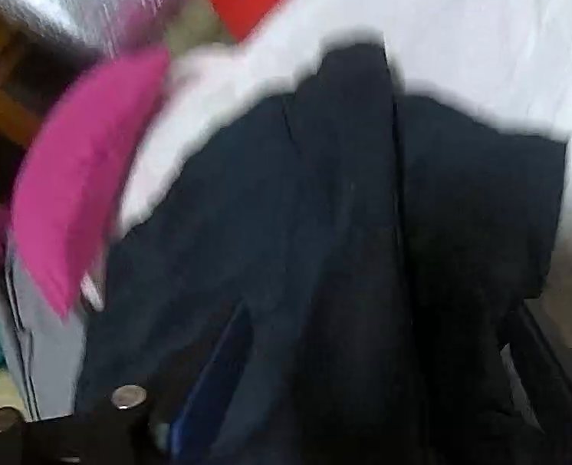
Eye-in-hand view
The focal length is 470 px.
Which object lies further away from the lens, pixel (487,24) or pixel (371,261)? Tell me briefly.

Pixel (487,24) is further away.

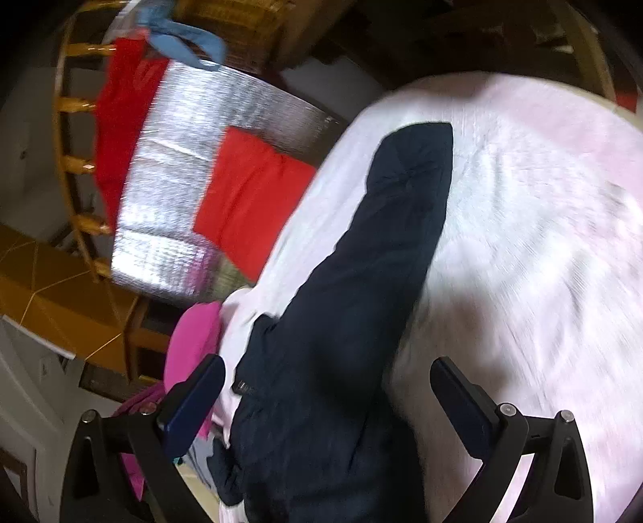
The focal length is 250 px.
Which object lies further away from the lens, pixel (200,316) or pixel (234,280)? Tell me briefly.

Pixel (234,280) is further away.

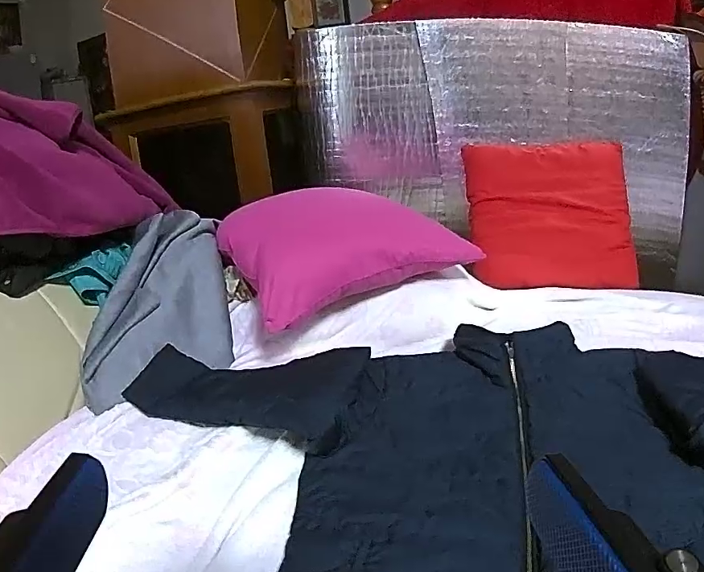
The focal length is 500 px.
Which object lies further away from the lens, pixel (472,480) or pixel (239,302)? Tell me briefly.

Pixel (239,302) is further away.

